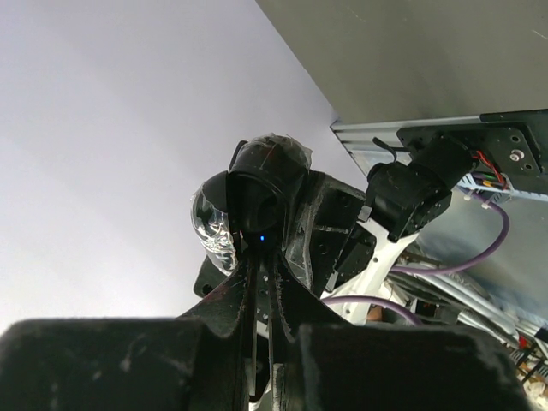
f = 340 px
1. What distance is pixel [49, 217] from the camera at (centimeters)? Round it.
58 centimeters
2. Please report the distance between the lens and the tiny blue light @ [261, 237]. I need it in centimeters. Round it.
15 centimeters
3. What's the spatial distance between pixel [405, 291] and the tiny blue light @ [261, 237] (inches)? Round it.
30 inches
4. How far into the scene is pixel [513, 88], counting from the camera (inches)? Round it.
13 inches
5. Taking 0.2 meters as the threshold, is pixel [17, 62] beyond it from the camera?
Yes
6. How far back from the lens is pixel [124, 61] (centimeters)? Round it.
57 centimeters
